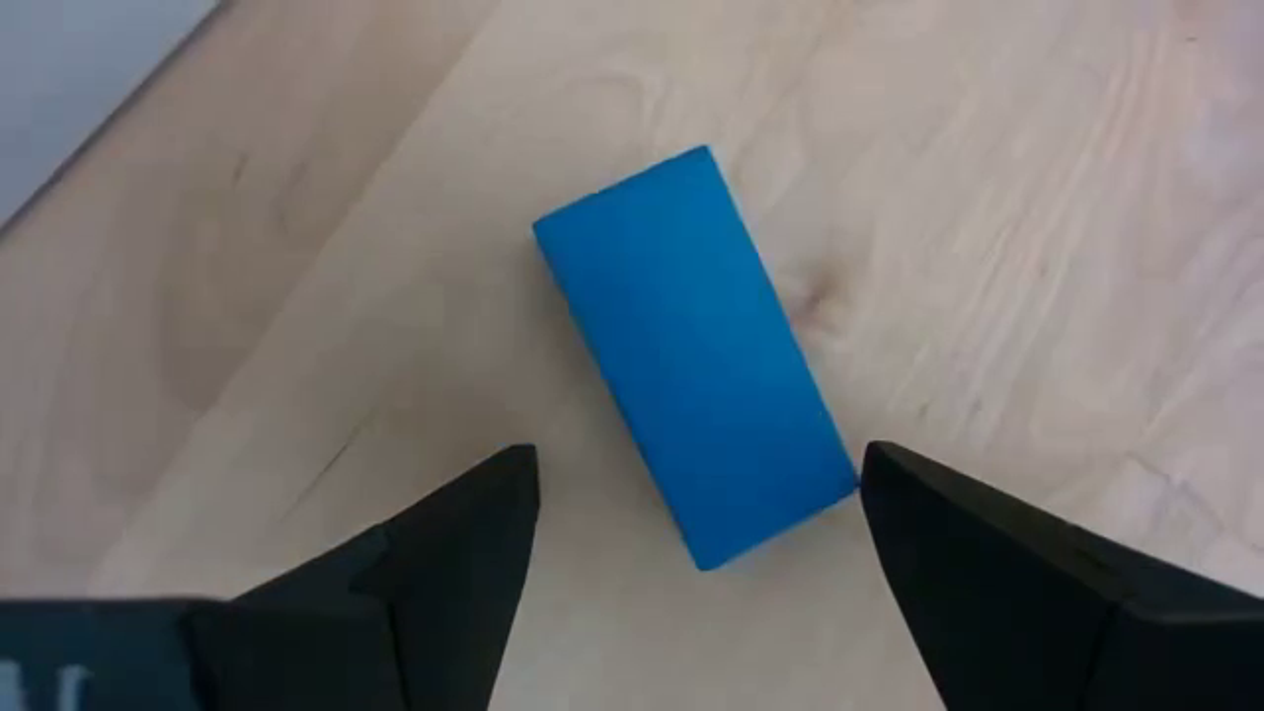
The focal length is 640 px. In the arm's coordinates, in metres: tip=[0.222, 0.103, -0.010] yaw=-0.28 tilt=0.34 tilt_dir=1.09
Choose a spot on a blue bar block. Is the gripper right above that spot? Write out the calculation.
Blue bar block: at (690, 356)
Spot straight below the gripper: (695, 467)
Error right in the image: about -0.002 m
Error up in the image: about 0.019 m
Image right, in the arm's axes = (cos(yaw), sin(yaw)) = (cos(-0.28), sin(-0.28)) = (0.961, -0.276)
Image up, in the arm's axes = (-sin(yaw), cos(yaw)) = (0.276, 0.961)
Move = error right * image right + error up * image up = -0.002 * (0.961, -0.276) + 0.019 * (0.276, 0.961) = (0.003, 0.019) m
Goal = tip + move = (0.222, 0.103) + (0.003, 0.019) = (0.225, 0.122) m
Length of the move = sqrt(0.003^2 + 0.019^2) = 0.019 m
Lined up (within 0.02 m)? 0.019 < 0.02, so yes
